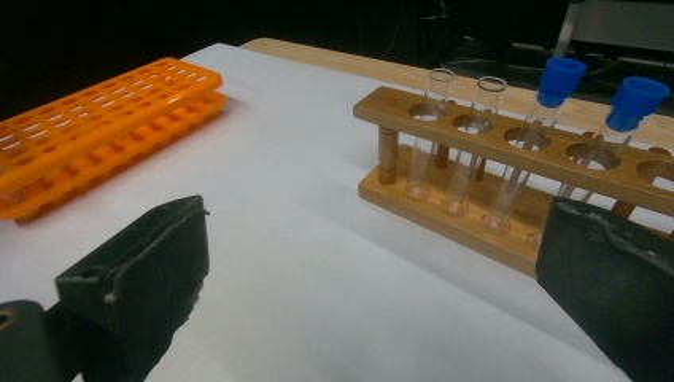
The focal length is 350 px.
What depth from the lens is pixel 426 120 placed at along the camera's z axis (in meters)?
0.213

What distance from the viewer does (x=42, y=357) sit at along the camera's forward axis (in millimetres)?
48

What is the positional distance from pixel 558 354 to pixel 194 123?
0.396 metres

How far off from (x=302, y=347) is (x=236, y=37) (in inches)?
54.83

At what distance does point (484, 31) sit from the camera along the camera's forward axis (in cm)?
171.5

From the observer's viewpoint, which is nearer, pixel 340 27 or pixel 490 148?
pixel 490 148

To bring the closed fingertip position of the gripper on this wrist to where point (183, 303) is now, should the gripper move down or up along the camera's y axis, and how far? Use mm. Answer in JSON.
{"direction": "down", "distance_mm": 18}

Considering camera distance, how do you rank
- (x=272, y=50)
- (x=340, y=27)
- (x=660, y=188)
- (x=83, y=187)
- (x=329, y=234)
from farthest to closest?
(x=340, y=27) > (x=272, y=50) > (x=83, y=187) > (x=329, y=234) > (x=660, y=188)

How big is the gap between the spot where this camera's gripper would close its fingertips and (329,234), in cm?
15.2

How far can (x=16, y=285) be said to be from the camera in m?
0.256

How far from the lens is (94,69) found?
86.0 centimetres

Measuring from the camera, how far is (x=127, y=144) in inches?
13.75

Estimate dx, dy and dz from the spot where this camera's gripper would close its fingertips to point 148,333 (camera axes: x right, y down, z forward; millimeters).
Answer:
(-44, 20, -47)

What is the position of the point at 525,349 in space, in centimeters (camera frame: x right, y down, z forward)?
(10.2, 8.6, 18.6)

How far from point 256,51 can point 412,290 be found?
0.488 meters

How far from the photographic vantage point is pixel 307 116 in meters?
0.395

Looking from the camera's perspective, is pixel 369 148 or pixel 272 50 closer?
pixel 369 148

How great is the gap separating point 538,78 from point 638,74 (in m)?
0.411

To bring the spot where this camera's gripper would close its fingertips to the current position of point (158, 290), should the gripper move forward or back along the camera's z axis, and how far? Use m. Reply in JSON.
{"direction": "back", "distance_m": 0.045}

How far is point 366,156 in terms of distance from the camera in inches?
12.92

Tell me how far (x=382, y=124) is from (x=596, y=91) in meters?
1.759

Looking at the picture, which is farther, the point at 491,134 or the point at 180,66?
the point at 180,66

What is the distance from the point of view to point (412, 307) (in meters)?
0.211

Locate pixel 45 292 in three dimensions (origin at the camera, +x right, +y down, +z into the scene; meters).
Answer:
(-0.211, 0.074, 0.249)

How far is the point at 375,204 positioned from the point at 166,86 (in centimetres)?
27.6

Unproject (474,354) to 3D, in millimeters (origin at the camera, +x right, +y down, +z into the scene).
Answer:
(75, 89, 187)

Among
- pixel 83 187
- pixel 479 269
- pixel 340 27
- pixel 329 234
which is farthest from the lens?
pixel 340 27
